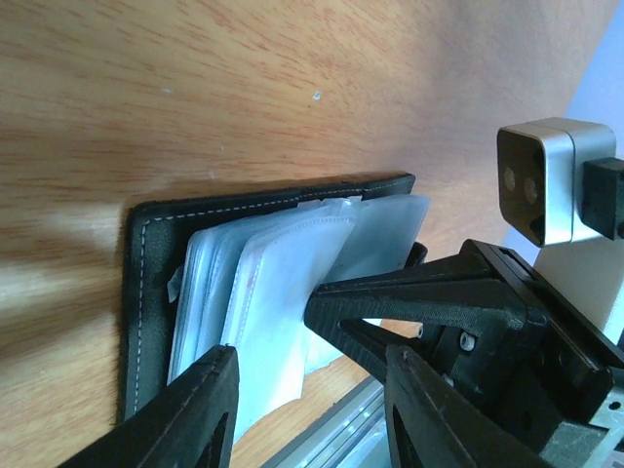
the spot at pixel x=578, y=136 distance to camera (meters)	0.122
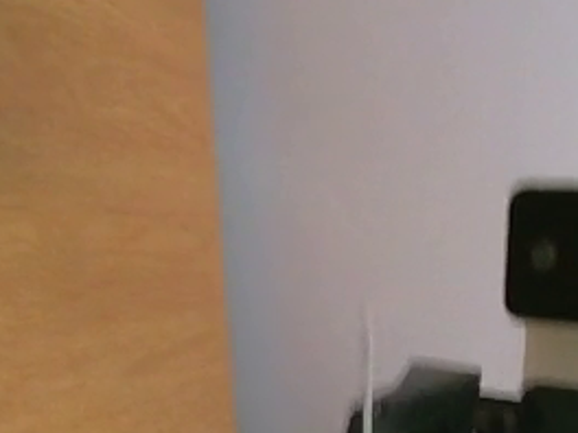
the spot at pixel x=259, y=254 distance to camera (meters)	0.789
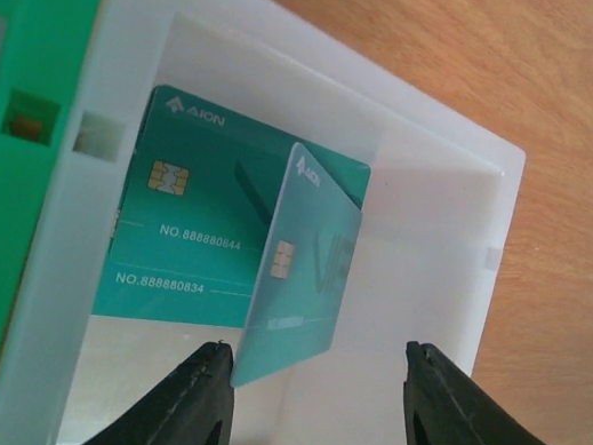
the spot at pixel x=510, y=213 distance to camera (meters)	0.133
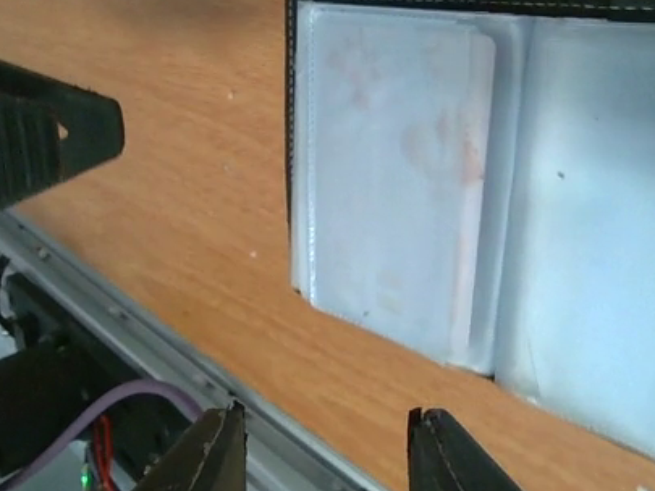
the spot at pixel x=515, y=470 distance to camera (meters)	0.188
